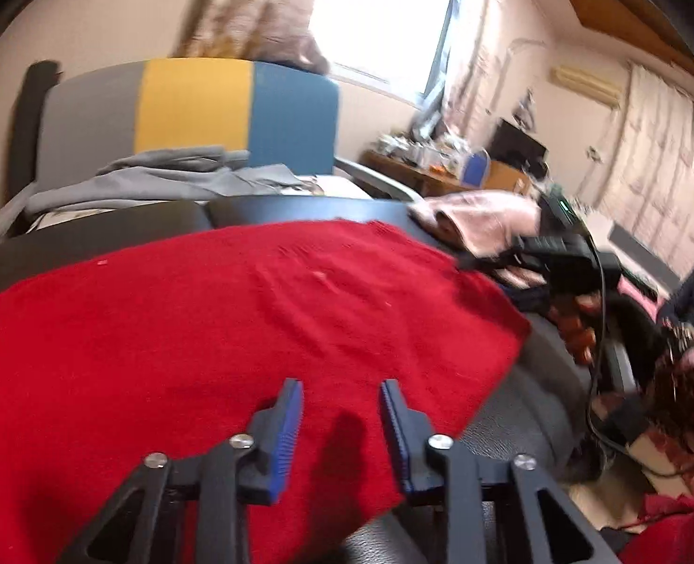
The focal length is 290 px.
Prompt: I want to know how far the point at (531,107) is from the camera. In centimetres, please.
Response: I'd say 140.5 cm.

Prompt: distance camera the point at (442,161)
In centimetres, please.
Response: 143.2 cm.

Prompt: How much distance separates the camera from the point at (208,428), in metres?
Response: I'd estimate 0.110 m.

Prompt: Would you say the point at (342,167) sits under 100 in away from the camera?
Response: Yep.

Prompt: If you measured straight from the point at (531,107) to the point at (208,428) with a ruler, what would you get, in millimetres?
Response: Roughly 2253 mm.

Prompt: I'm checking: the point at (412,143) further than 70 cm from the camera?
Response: Yep.

